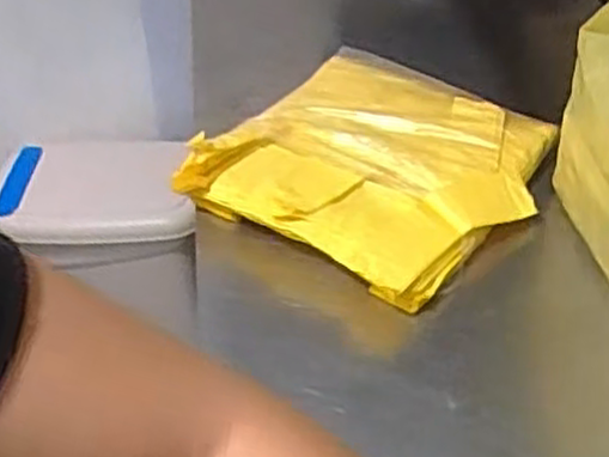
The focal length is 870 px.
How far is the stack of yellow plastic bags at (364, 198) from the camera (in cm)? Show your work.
Endpoints: (196, 135), (459, 266)
Real size ≈ 26.5 cm
Size in pixels = √((459 - 196)² + (266 - 135)²) = 294 px
Depth = focal length · real size / size in pixels = 870 · 26.5 / 294 = 78.4 cm
